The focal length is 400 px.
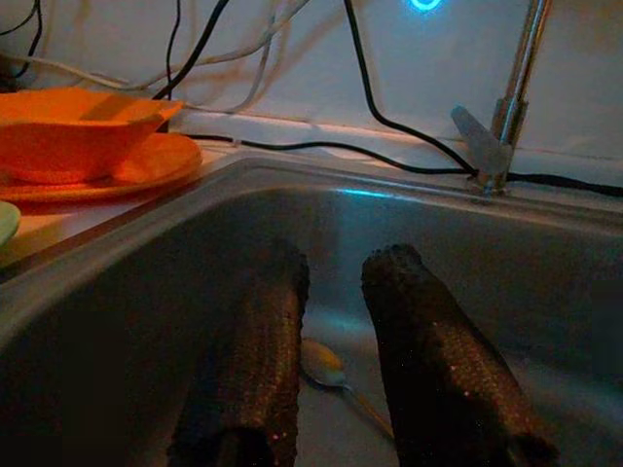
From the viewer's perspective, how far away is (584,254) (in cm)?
34.5

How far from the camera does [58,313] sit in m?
0.201

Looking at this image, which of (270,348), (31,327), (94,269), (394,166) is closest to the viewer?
(270,348)

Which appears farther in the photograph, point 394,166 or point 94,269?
point 394,166

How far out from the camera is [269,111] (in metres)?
0.509

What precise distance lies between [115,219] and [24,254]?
0.214 feet

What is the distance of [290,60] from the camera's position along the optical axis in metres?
0.476

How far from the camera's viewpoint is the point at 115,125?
29.5 centimetres

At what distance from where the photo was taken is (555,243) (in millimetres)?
352

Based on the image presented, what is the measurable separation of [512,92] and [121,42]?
499 millimetres

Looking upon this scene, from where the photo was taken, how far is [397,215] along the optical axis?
15.41 inches

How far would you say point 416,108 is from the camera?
1.471 feet

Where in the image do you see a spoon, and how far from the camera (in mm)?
[327, 366], 403 mm

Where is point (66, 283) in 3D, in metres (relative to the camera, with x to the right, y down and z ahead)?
(-0.136, 0.032, 0.211)

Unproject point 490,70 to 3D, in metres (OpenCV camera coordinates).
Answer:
(0.190, -0.166, 0.410)

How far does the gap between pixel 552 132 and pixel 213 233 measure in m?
0.378

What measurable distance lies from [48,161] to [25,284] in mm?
140

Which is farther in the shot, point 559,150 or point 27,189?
point 559,150
